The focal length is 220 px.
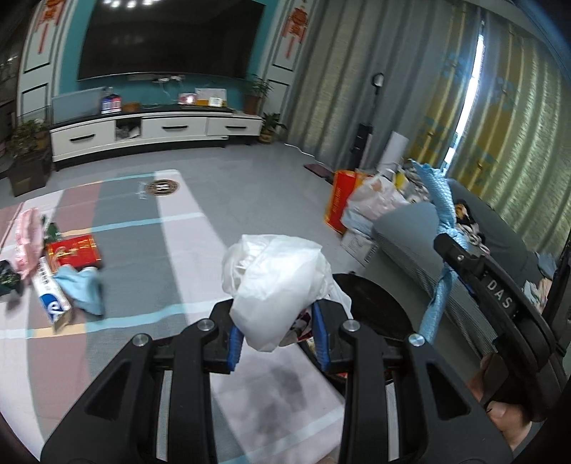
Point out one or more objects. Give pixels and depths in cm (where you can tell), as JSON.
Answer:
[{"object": "floor mat", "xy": [142, 250], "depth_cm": 31.7}, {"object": "crumpled white plastic bag", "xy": [274, 281], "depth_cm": 8.5}, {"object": "curtains", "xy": [497, 101]}]

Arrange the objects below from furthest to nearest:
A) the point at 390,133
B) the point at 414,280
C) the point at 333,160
the point at 333,160
the point at 390,133
the point at 414,280

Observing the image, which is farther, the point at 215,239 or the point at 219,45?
the point at 219,45

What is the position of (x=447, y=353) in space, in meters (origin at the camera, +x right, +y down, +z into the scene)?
(0.670, 0.489, 0.562)

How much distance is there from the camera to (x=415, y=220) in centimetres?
74.3

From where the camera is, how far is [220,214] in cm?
116.0

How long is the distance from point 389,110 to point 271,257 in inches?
83.48

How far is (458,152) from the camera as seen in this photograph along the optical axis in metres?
1.200

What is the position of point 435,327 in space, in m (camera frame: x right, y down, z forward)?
(0.124, 0.077, 0.127)

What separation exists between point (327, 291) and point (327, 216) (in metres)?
1.284

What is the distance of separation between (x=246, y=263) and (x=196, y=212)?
37.8 cm

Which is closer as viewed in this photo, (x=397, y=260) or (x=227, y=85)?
(x=397, y=260)

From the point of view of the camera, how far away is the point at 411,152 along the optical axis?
1.552 meters

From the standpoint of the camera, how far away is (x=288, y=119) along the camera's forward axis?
8.385 feet

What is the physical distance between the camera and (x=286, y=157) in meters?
2.231

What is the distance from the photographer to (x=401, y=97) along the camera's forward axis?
1.463 m

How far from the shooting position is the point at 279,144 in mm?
2581

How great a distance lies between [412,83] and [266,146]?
5.604 feet
